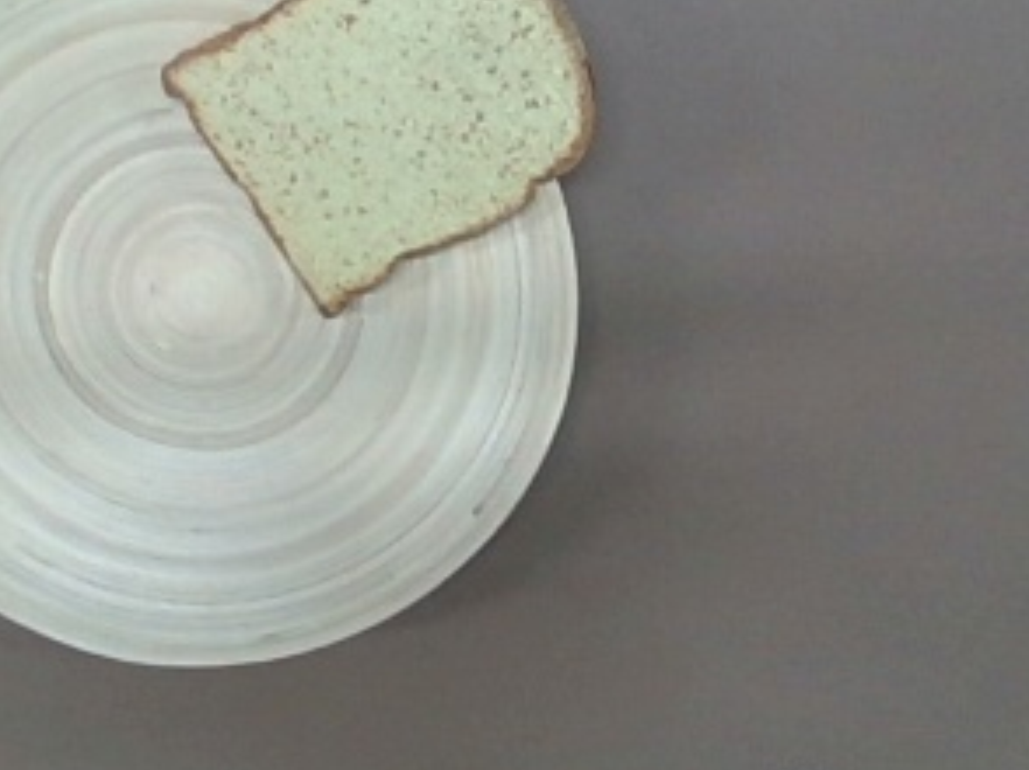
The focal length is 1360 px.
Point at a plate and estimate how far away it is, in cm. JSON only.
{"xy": [85, 390], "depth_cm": 55.9}
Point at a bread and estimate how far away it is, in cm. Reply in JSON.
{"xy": [407, 99], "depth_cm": 49.4}
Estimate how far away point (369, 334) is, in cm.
55.3
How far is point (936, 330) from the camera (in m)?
0.570
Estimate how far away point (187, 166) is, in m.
0.541
